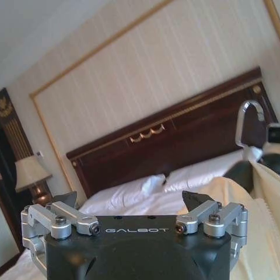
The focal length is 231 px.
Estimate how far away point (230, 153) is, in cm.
170.3
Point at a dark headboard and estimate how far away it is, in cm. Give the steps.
Pixel: (164, 151)
Edges: (82, 186), (269, 102)
Apparent size = √((269 − 82)² + (186 − 102)²) = 205 px
True size ≈ 188.8 cm
Distance from the camera = focal length × true size / apparent size = 231 × 188.8 / 205 = 212.7 cm
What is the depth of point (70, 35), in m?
2.29
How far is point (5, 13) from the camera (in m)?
2.00
